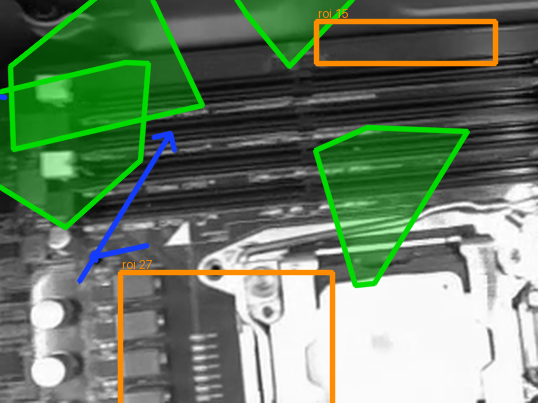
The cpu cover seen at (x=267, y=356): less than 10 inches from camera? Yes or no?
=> Yes.
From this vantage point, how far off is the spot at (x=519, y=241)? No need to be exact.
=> Around 7 inches.
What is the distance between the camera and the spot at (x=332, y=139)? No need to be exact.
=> Around 8 inches.
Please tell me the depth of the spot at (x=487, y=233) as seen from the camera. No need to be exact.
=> Around 7 inches.
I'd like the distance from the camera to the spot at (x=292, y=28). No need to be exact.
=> Around 8 inches.
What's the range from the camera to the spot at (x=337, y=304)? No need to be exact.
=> Around 7 inches.
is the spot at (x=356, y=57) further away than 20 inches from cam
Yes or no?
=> No.
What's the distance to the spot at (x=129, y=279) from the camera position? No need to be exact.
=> Around 7 inches.
